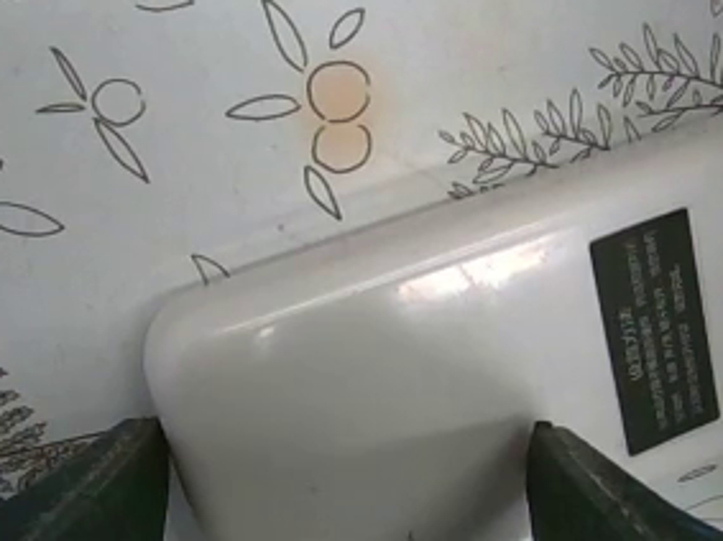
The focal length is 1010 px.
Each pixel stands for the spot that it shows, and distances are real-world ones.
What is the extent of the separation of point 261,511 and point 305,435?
13mm

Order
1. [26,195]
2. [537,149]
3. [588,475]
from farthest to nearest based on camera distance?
[537,149]
[26,195]
[588,475]

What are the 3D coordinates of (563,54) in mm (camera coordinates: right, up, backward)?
(31, 33, -157)

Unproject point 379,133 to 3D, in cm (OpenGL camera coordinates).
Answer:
(0.3, 2.0, -15.1)

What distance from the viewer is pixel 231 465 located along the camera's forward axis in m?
0.14

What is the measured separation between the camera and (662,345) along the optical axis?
0.15 metres

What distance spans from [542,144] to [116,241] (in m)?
0.07

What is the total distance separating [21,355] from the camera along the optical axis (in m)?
0.14

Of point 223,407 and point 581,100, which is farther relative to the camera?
point 581,100

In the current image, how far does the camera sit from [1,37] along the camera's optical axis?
5.22 inches

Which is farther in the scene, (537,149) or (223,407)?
(537,149)

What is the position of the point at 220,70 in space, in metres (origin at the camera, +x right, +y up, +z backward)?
(-0.020, 0.028, -0.142)

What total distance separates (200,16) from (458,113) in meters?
0.04

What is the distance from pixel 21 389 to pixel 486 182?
0.08 m

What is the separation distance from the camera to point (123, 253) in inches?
5.66

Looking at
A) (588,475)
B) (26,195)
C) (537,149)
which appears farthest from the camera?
(537,149)

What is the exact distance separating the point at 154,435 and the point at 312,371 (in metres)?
0.02

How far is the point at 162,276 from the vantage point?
0.15 meters

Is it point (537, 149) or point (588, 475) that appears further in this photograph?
point (537, 149)

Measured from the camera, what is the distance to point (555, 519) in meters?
0.13

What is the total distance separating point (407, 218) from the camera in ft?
0.51

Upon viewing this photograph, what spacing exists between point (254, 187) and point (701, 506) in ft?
0.34

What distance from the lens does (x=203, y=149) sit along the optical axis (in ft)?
0.47
